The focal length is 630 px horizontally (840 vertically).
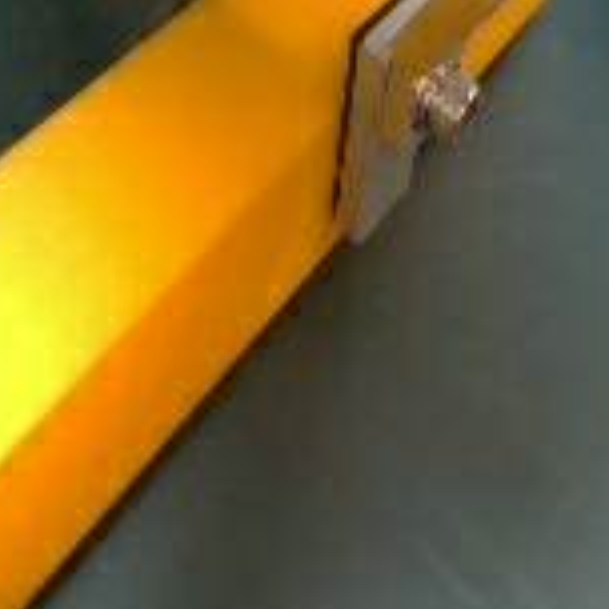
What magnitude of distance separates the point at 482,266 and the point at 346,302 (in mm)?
37

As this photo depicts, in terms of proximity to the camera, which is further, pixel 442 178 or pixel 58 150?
pixel 442 178

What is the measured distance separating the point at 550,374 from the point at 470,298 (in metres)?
0.022

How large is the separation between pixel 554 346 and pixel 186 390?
0.294ft

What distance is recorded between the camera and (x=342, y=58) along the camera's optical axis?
0.405 ft

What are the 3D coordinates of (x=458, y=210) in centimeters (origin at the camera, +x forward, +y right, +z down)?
(16.9, 4.1, -1.9)

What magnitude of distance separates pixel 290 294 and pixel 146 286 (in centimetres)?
4.8

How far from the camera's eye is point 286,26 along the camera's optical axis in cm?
12.6

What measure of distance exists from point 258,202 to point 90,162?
3.0 centimetres

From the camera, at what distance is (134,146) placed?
0.108m

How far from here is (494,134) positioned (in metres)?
0.182

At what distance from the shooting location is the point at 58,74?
160mm

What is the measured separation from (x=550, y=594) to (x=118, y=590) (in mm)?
86

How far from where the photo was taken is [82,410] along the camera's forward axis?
3.70 inches

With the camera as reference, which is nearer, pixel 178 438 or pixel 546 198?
pixel 178 438

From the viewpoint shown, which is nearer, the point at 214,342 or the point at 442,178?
the point at 214,342

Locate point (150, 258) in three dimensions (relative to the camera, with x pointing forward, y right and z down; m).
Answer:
(0.099, -0.025, -0.006)

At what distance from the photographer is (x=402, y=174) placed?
13.2cm

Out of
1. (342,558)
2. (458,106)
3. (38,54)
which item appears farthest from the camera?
(38,54)

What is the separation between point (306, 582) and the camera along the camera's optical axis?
0.127 m

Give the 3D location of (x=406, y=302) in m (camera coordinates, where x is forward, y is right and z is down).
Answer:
(0.156, 0.025, -0.001)

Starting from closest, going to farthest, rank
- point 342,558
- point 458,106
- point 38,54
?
point 458,106 < point 342,558 < point 38,54

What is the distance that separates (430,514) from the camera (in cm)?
13.6
